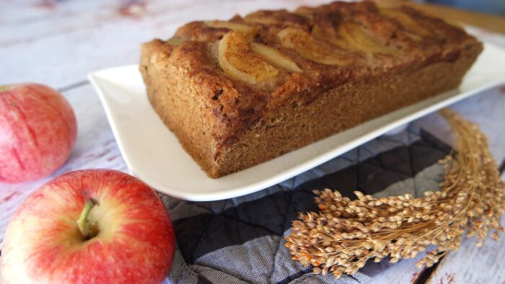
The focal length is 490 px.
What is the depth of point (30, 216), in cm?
21.4
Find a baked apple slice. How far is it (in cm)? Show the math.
Pixel: (309, 47)
Edge pixels: (278, 32), (346, 63)
Size in the image = √((346 - 278)² + (63 - 32)²) = 75 px
True size ≈ 4.7 cm
Depth = focal length × true size / size in the image = 490 × 4.7 / 75 = 30.7 cm
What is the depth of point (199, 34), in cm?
30.9
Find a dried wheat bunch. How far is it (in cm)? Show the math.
Pixel: (407, 213)
Edge pixels: (294, 259), (498, 179)
Size in the image = √((498 - 294)² + (259 - 179)²) = 219 px
True size ≈ 11.1 cm
Depth = focal length × true size / size in the image = 490 × 11.1 / 219 = 24.8 cm
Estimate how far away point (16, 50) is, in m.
0.436
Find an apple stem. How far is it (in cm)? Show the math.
Pixel: (84, 220)
Edge pixels: (86, 238), (88, 198)
Size in the image = √((88 - 86)² + (238 - 198)²) = 40 px
True size ≈ 1.8 cm
Depth = focal length × true size / size in the image = 490 × 1.8 / 40 = 22.1 cm
